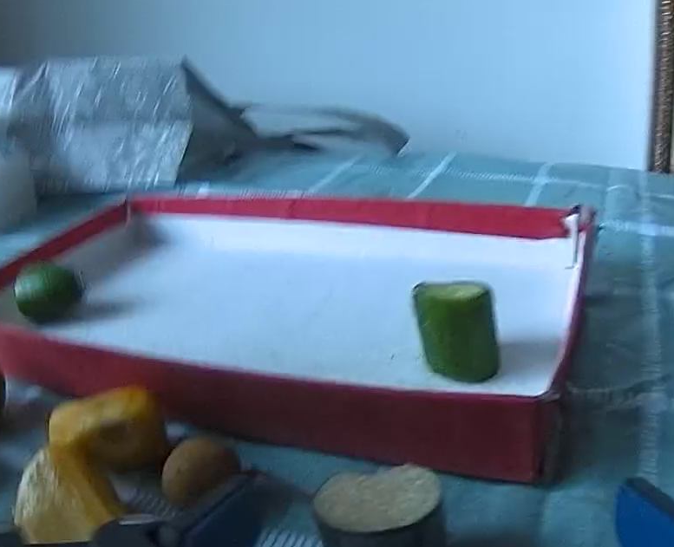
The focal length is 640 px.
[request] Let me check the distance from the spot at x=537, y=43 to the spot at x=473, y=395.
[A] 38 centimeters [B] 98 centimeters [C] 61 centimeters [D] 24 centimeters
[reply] [C] 61 centimeters
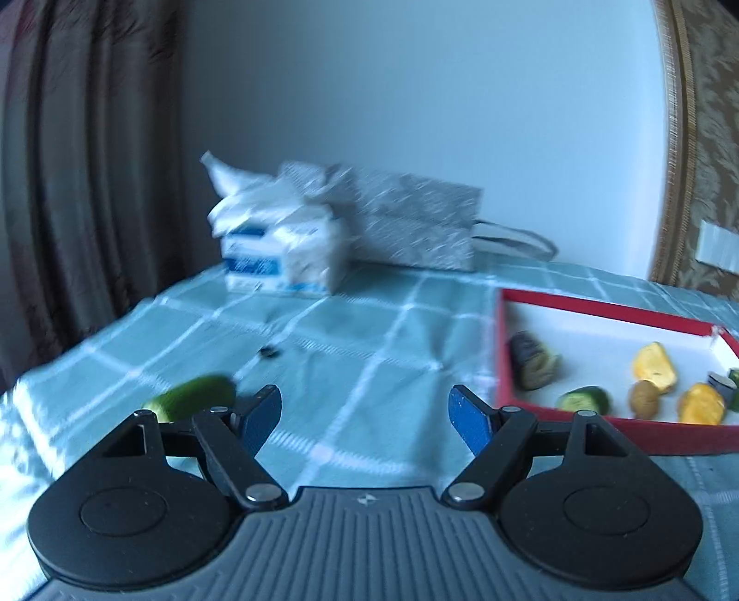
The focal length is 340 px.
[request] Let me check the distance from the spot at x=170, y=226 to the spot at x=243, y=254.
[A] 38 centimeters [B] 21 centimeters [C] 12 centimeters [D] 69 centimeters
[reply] [D] 69 centimeters
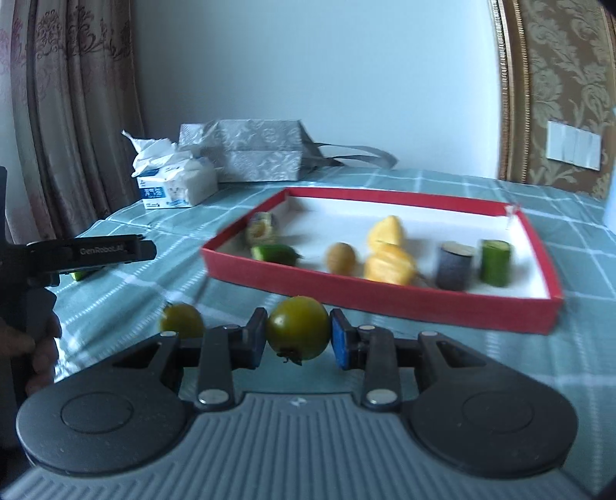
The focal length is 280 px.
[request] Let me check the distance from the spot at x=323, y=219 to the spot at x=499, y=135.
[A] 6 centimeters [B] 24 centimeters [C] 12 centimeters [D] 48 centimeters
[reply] [D] 48 centimeters
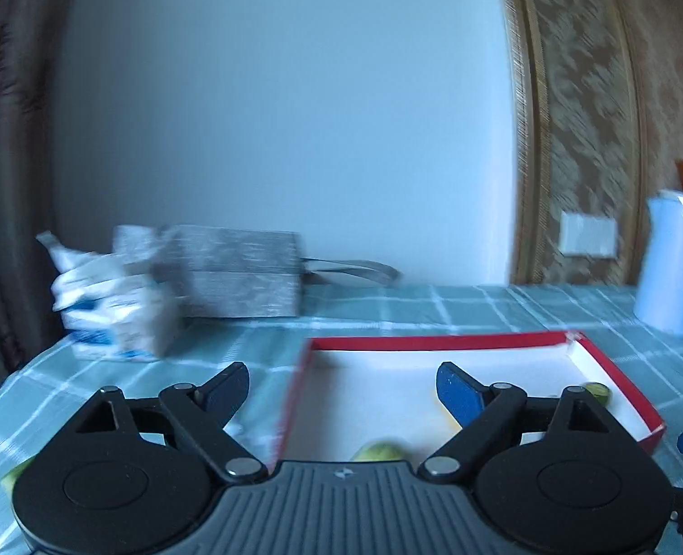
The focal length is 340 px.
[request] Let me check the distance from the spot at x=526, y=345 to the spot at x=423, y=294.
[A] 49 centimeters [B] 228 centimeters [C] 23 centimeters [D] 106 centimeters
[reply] [C] 23 centimeters
